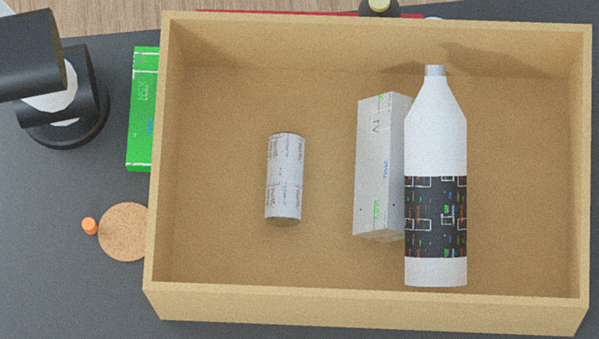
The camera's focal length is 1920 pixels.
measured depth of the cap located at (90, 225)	2.8 m
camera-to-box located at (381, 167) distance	2.8 m
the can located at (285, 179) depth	2.8 m
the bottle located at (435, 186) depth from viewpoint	2.7 m
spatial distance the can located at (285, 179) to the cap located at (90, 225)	0.3 m
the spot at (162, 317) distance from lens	2.8 m
